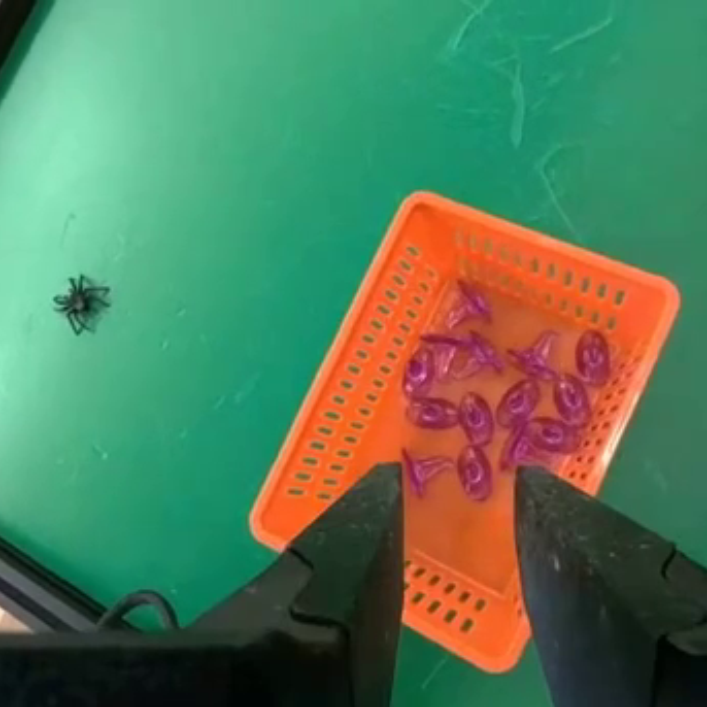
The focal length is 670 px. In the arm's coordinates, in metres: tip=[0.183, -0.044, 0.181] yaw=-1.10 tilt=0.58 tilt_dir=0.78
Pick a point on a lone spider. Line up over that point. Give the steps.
Lone spider: at (81, 304)
Where the gripper would land: (509, 503)
Offset right in the image: about -0.230 m
Offset up in the image: about 0.109 m
Image right, in the arm's axes = (cos(yaw), sin(yaw)) = (cos(-1.10), sin(-1.10)) = (0.454, -0.891)
Image up, in the arm's axes = (-sin(yaw), cos(yaw)) = (0.891, 0.454)
Move = offset right * image right + offset up * image up = -0.230 * (0.454, -0.891) + 0.109 * (0.891, 0.454) = (-0.007, 0.254) m
Goal = tip + move = (0.183, -0.044) + (-0.007, 0.254) = (0.176, 0.210) m
Distance to move = sqrt((-0.007)^2 + 0.254^2) = 0.254 m
Lined up before moving (within 0.02 m)? 0.254 >= 0.02, so no
